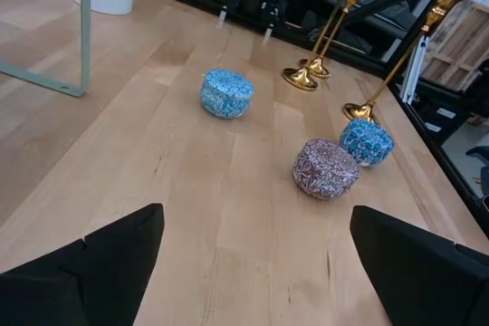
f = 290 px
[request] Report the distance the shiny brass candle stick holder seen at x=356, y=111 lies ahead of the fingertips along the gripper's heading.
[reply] I'd say 39.6cm.
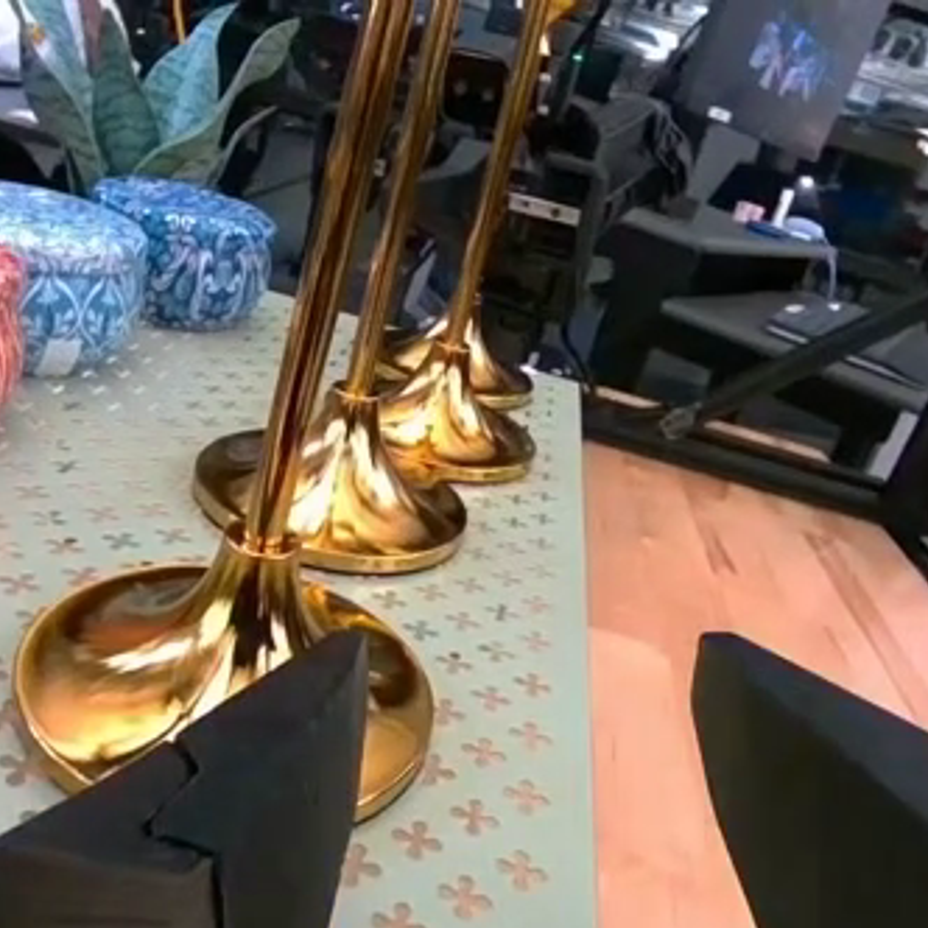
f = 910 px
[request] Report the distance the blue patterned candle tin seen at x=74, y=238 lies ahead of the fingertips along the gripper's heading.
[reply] I'd say 15.9cm.
